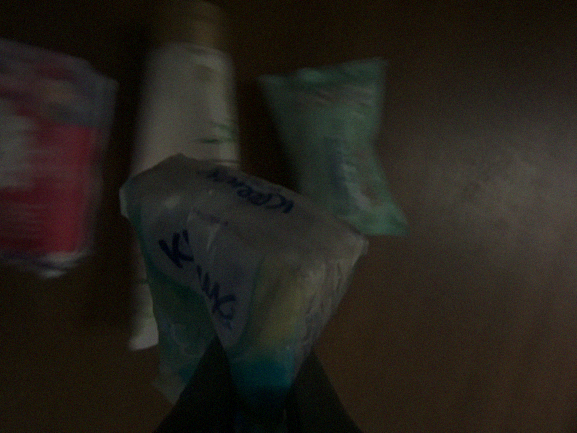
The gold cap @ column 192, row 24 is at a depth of 24.9 cm.
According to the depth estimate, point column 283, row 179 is 29.3 cm from the camera.
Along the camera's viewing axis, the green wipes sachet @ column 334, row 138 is 25.0 cm out.
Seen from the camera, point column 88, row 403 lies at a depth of 27.5 cm.
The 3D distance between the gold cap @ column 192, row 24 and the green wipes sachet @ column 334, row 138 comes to 11.9 cm.
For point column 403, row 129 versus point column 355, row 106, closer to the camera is point column 355, row 106.
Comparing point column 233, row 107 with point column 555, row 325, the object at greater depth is point column 555, row 325.
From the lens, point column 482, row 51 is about 31.7 cm away.
